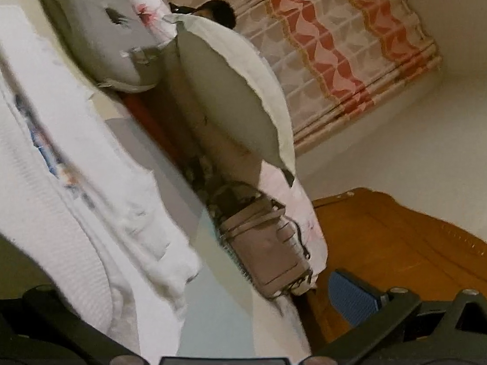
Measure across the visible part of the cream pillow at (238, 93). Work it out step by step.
Real size ~ 18.1 cm
Edge pixels: (205, 112), (274, 75)
Size in pixels = sqrt((274 - 205)**2 + (112 - 75)**2) = 78 px
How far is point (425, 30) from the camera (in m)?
2.248
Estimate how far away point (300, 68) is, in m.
2.371
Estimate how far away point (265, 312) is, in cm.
63.7
